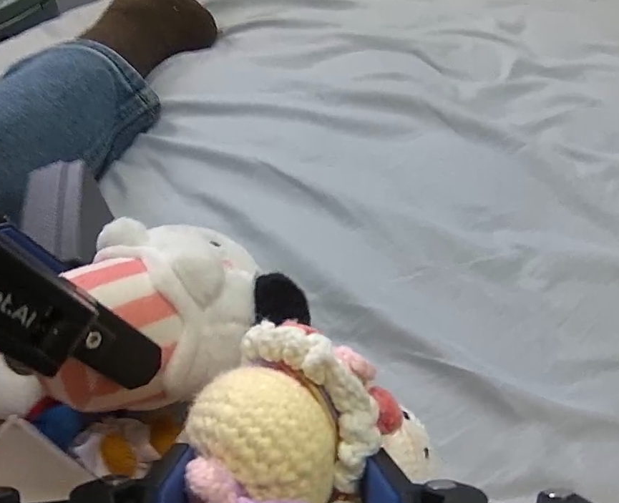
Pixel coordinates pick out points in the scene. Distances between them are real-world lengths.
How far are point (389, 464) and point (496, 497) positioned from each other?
159mm

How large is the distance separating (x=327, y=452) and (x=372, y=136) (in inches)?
12.09

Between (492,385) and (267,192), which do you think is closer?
(492,385)

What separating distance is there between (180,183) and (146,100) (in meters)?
0.094

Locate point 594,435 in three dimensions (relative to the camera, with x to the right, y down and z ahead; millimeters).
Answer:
(161, 97, 255)

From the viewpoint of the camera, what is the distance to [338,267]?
0.318 metres

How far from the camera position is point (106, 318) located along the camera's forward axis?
0.521 ft

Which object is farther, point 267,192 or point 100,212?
point 267,192

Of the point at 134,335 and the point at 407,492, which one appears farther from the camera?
the point at 134,335

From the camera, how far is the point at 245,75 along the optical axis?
0.450 m

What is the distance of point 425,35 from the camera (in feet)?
1.642

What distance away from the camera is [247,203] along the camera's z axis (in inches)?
13.80

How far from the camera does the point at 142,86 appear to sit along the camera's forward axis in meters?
0.404

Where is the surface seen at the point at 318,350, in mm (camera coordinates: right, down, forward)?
(2, 25, 133)

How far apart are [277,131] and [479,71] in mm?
210

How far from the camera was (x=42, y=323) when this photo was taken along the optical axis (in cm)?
13.5

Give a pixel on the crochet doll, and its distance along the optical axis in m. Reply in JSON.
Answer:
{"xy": [268, 429], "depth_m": 0.121}

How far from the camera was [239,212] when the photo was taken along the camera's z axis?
34.6 centimetres
